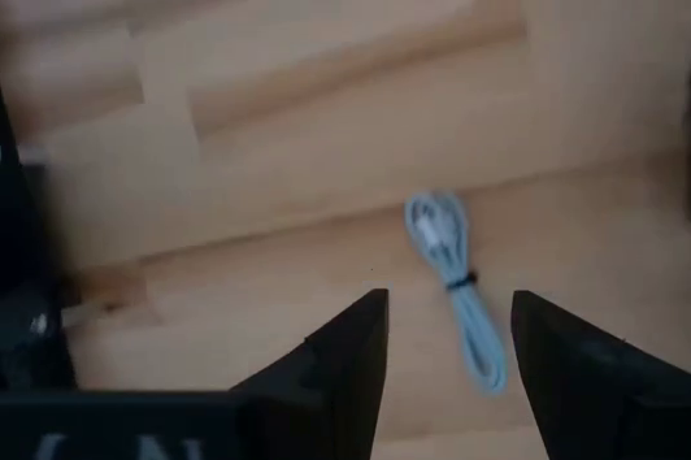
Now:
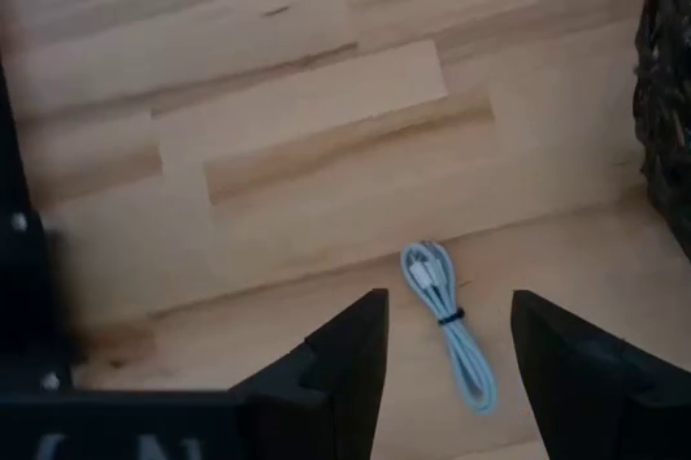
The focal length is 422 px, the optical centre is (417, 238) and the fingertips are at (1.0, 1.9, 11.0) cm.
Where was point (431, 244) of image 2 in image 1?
[443, 195]
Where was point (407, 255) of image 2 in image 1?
[412, 208]
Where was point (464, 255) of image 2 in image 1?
[481, 207]
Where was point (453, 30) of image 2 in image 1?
out of view
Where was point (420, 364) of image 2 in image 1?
[428, 329]
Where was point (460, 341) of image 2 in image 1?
[470, 311]
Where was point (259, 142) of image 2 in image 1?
[249, 65]
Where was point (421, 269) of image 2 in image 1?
[428, 226]
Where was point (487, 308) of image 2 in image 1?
[500, 274]
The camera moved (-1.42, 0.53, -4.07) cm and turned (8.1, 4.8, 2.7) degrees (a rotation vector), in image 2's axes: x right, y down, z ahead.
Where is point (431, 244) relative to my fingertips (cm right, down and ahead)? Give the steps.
In image 1: (443, 195)
Lens distortion: small
Without the rotation = (443, 195) rotated by (-8.1, -4.8, -2.7) degrees = (407, 255)
Parallax in x = 407 - 431 = -24 px
Pixels from centre = 407 - 417 = -10 px
Depth = (focal length * move right - pixels from centre * move ahead) / parallax = (422 * (-1.42) - (-10) * (-4.07)) / (-24) = (-599.24 - 40.7) / (-24) = -639.94 / (-24) = 26.7 cm
Right of the camera = (x - centre x) * depth / focal length = (431 - 417) * 26.7 / 422 = 0.9 cm
Down from the camera = (y - centre y) * depth / focal length = (244 - 238) * 26.7 / 422 = 0.4 cm
From the fingertips = (right, down, depth) - fingertips = (0.9, 0.4, 26.7) - (1.0, 1.9, 11.0) = (-0.1, -1.5, 15.7) cm
Between the fingers? no
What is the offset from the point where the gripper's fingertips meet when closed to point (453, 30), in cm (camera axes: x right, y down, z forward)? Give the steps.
In image 1: out of view, so can't triangulate
Depth ≈ 28.4 cm
Right of the camera = (x - centre x) * depth / focal length = (453 - 417) * 28.4 / 422 = 2.4 cm
Down from the camera = (y - centre y) * depth / focal length = (30 - 238) * 28.4 / 422 = -14.0 cm
From the fingertips = (right, down, depth) - fingertips = (2.4, -14.0, 28.4) - (1.0, 1.9, 11.0) = (1.4, -15.9, 17.4) cm
Between the fingers? no
